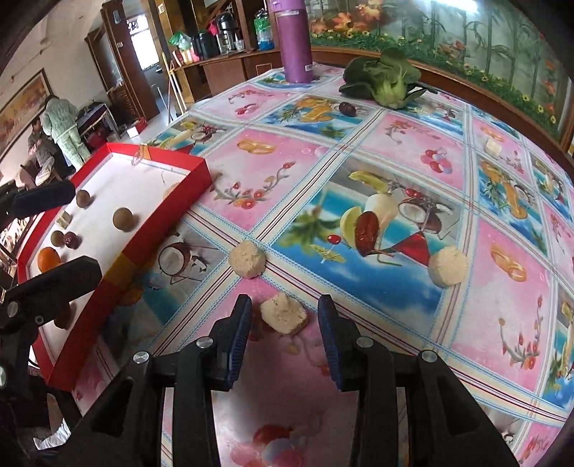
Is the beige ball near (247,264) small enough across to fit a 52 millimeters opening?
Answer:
Yes.
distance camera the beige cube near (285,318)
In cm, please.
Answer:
Along the camera's viewing axis, the beige cube near (285,318) is 11.5 centimeters out.
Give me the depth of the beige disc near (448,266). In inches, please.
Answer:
Relative to the camera, the beige disc near (448,266) sits at a depth of 4.5 inches.
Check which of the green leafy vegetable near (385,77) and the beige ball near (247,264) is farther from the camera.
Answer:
As for the green leafy vegetable near (385,77) and the beige ball near (247,264), the farther away is the green leafy vegetable.
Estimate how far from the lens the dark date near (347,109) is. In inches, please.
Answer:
From the lens, the dark date near (347,109) is about 10.0 inches away.
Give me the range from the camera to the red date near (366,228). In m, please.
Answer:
The red date near (366,228) lies at roughly 0.144 meters from the camera.
